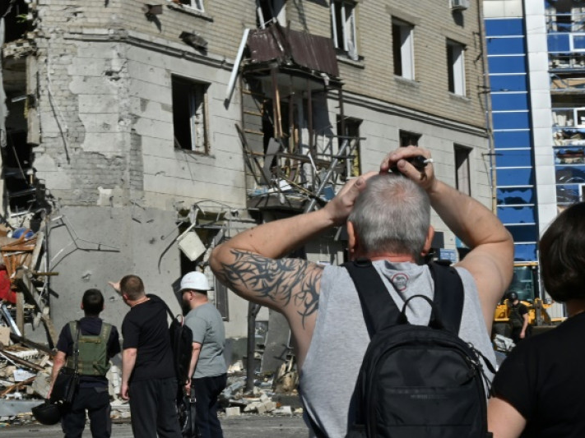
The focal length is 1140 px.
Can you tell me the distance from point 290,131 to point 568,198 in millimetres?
19557

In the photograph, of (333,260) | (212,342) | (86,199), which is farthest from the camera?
(333,260)

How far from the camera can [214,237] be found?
23.9 m

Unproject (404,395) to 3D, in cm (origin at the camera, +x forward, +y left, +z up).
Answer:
(315, -31, -49)

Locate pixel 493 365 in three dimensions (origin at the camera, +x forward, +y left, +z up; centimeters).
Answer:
(351, -62, -45)

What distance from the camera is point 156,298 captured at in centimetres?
985

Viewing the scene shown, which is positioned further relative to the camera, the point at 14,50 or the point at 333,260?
the point at 333,260

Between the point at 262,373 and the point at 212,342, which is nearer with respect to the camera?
the point at 212,342

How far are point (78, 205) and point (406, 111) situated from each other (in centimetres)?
1165

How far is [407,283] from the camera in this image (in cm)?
342

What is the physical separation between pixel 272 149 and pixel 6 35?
6.35 metres

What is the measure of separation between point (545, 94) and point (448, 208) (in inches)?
1573

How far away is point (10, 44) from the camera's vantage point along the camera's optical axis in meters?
22.1

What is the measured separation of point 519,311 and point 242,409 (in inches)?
373

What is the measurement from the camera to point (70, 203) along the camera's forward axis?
2168cm

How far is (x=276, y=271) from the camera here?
145 inches

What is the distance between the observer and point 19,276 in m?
21.2

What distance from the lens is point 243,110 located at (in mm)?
24981

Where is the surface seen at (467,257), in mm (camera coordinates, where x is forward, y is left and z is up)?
(3966, -609, -134)

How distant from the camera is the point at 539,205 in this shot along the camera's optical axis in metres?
42.1

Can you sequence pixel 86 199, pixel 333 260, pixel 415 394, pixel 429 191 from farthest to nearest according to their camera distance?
pixel 333 260 → pixel 86 199 → pixel 429 191 → pixel 415 394

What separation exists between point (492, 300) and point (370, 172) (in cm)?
58

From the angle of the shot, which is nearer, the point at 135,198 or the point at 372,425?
the point at 372,425
